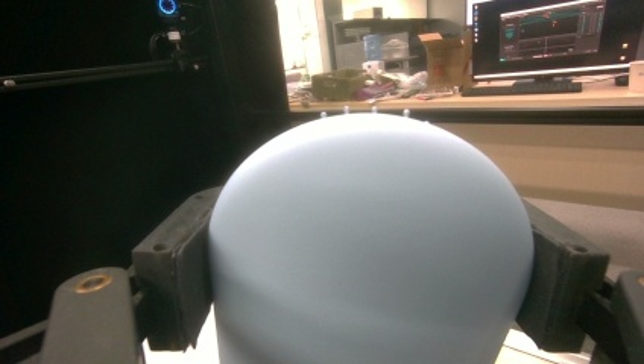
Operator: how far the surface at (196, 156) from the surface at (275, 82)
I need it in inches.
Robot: 18
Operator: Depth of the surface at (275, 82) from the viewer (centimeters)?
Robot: 132
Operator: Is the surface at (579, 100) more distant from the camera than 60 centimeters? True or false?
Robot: true
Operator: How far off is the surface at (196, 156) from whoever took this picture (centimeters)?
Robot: 136
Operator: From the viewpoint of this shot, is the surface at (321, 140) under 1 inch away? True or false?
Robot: false
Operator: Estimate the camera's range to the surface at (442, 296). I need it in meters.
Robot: 0.07
